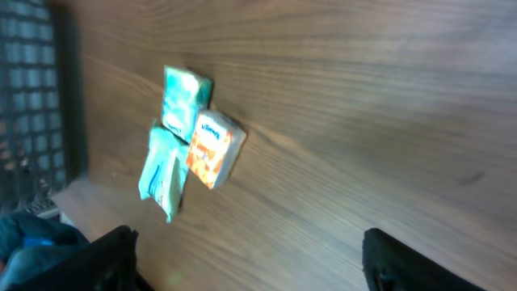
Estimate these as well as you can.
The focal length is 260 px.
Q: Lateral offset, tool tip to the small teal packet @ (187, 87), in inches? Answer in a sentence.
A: Relative to the jaws, the side-to-side position of the small teal packet @ (187, 87) is 2.9 inches to the left.
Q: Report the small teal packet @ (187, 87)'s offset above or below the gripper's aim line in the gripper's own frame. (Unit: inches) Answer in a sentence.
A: From the hand camera's perspective, the small teal packet @ (187, 87) is offset from the gripper centerline by 0.4 inches up.
